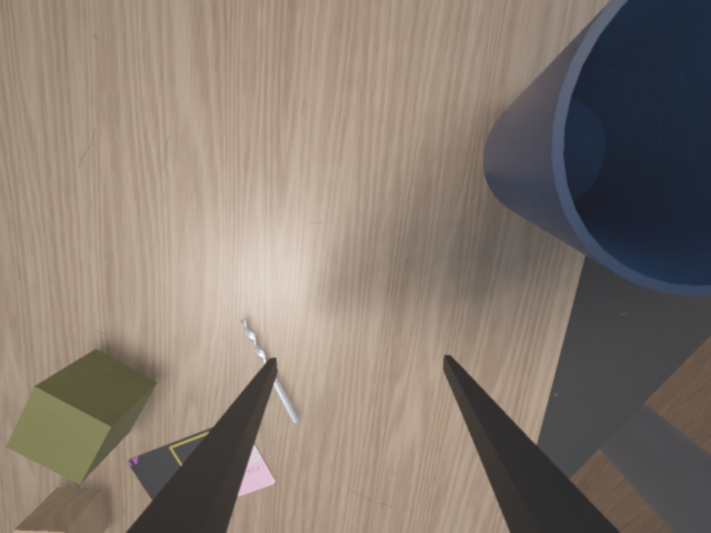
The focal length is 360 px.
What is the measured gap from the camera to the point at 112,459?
24.2cm

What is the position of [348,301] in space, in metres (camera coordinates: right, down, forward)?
(-0.004, 0.021, 0.213)

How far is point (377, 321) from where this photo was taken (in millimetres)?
215

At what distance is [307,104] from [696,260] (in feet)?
0.572

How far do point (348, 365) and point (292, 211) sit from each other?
9.9 cm

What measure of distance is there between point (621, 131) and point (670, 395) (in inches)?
41.94

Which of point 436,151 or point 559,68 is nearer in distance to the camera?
point 559,68

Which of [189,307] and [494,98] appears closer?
[494,98]

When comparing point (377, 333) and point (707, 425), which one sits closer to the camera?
point (377, 333)

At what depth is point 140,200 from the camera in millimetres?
203

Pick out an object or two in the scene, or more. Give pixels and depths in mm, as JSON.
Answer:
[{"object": "block", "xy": [80, 414], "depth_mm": 185}, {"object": "cup", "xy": [619, 144], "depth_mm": 177}]

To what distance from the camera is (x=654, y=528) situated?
99.8cm

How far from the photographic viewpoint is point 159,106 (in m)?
0.191

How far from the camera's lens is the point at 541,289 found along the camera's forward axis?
20.8cm

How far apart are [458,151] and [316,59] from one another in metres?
0.088

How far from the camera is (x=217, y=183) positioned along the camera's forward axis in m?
0.199

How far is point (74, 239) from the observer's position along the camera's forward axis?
0.209m

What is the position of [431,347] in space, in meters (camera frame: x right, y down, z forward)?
(0.046, 0.049, 0.217)
